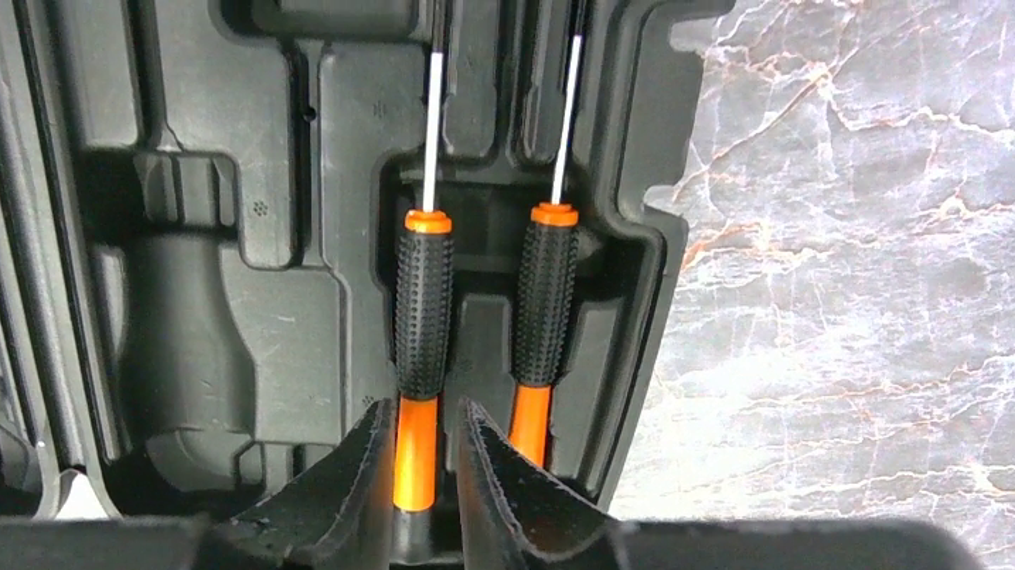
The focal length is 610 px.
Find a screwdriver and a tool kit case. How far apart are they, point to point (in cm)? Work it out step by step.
Screwdriver: at (548, 243), depth ≈ 14.3 cm
Tool kit case: at (128, 169), depth ≈ 15.4 cm
Difference across the image ≈ 10.7 cm
Depth difference = 15.4 - 14.3 = 1.1 cm
Distance = √(difference across the image² + depth difference²) = √(10.7² + 1.1²) = 10.8 cm
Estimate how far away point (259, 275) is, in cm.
15.9
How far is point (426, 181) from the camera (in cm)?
13.9
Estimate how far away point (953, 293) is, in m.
0.172
